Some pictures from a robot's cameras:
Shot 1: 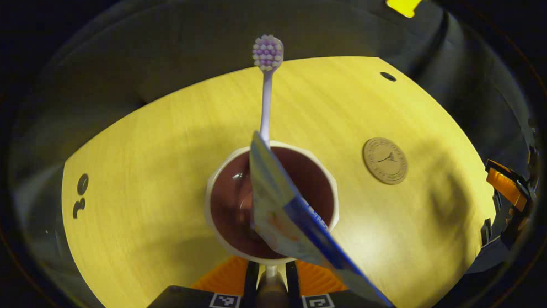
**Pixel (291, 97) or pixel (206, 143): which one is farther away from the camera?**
Pixel (291, 97).

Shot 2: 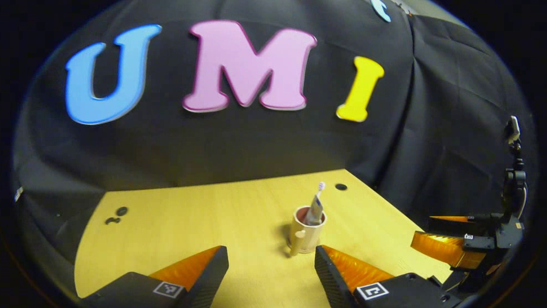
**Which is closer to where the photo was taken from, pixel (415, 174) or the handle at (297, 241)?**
The handle at (297, 241).

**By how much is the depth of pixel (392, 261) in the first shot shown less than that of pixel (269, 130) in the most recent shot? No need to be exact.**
41 cm.

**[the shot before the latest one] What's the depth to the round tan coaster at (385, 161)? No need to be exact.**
26 cm.

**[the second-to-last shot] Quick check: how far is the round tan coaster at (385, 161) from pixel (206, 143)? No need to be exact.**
30 cm.

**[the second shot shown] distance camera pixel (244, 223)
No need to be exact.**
49 cm.

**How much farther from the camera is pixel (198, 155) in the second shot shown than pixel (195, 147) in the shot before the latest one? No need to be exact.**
27 cm.

